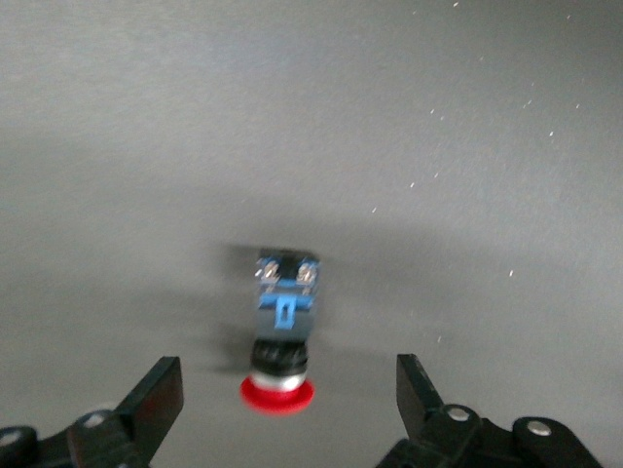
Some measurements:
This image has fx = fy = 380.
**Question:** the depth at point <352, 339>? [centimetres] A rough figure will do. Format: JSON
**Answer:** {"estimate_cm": 23}

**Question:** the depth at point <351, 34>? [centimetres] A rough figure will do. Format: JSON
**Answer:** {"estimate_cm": 19}

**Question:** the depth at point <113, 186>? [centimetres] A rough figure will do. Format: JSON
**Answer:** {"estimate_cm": 19}

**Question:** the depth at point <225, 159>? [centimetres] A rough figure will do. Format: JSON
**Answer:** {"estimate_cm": 19}

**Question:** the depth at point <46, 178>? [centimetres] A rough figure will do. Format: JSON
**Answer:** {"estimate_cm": 19}

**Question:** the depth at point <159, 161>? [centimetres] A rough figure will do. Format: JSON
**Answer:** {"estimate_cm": 19}

